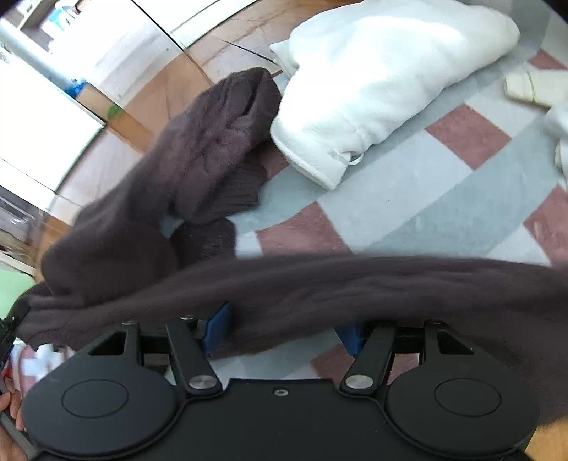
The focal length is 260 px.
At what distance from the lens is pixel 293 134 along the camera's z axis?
0.205 meters

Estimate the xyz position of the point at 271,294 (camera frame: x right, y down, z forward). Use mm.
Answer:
(-4, 26, 143)

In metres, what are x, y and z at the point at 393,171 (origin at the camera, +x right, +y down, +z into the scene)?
(0.099, -0.066, 0.209)

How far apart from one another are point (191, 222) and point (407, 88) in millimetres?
258

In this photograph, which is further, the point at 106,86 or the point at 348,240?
the point at 106,86

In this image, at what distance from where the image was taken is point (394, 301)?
10.4 centimetres

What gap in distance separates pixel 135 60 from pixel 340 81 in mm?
1376

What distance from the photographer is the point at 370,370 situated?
0.061 m

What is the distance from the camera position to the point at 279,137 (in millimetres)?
211

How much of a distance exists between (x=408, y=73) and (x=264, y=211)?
19.8cm

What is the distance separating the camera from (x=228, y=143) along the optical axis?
10.03 inches

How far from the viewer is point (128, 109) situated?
3.399ft

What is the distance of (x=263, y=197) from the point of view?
26.9 cm

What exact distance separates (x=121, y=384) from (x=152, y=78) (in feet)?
4.988

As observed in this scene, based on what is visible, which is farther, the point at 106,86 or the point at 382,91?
the point at 106,86

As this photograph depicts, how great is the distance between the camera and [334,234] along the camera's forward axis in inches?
8.42

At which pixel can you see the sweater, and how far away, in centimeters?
(199,142), 25.4 centimeters

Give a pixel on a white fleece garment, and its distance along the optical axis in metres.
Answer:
[373, 82], 0.189 metres

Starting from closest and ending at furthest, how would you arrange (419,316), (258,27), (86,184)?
(419,316), (258,27), (86,184)
